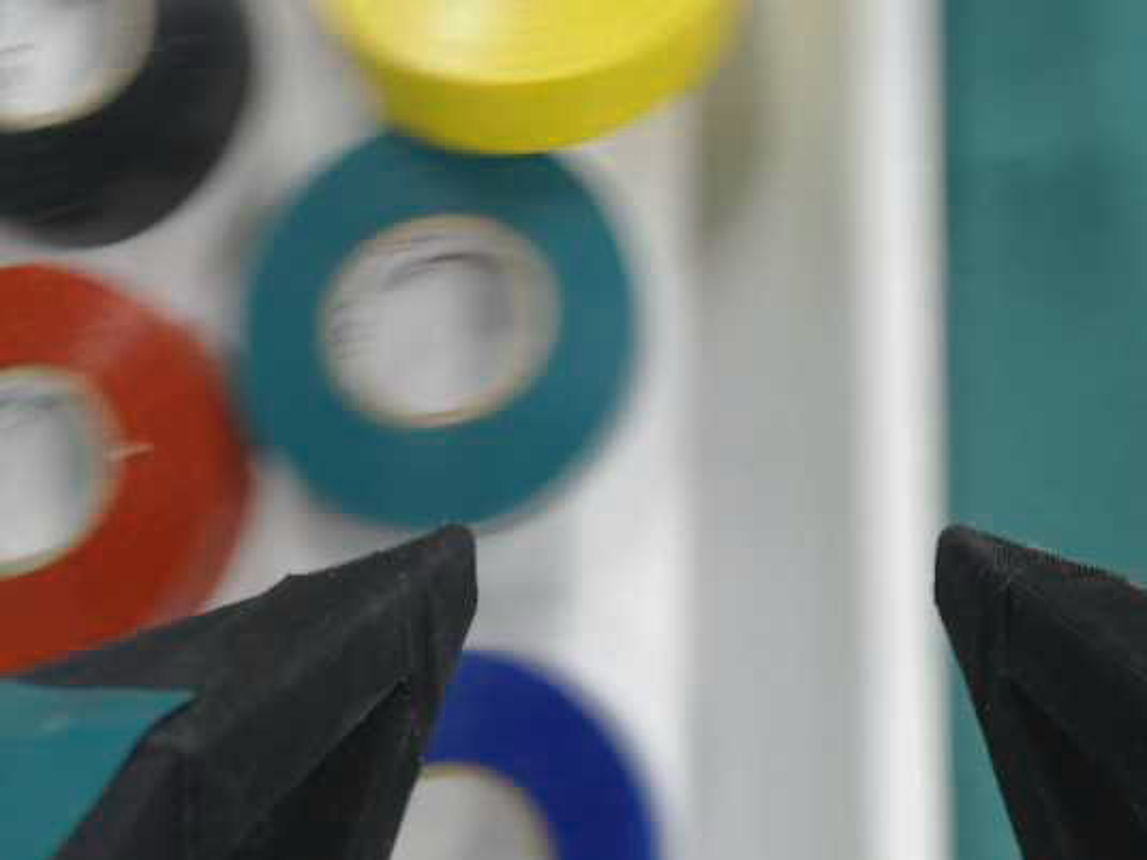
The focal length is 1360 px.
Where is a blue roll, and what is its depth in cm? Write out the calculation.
Position in the image: (467, 469)
Edges: (249, 310), (631, 362)
Apparent size = sqrt((631 - 249)**2 + (362 - 310)**2) = 386 px
True size ~ 6.9 cm
Depth = focal length * true size / apparent size = 1360 * 6.9 / 386 = 24.3 cm
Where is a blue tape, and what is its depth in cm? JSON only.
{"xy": [506, 722], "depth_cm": 23.0}
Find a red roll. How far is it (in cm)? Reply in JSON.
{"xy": [150, 555], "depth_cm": 23.9}
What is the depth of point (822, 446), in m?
0.23
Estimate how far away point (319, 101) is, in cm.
26.4
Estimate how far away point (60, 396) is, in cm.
24.5
